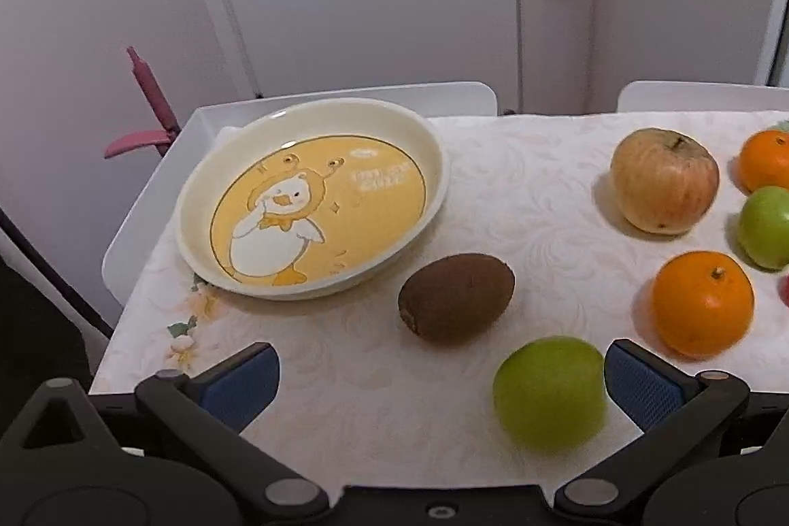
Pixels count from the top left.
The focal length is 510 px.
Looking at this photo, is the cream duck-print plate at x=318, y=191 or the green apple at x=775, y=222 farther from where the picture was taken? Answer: The cream duck-print plate.
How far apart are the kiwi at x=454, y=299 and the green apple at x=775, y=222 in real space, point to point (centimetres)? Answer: 21.1 centimetres.
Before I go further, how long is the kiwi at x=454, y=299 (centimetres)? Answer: 6.8 centimetres.
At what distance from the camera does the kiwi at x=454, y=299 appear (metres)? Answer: 0.269 metres.
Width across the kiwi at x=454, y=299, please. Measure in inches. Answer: 1.8 inches.
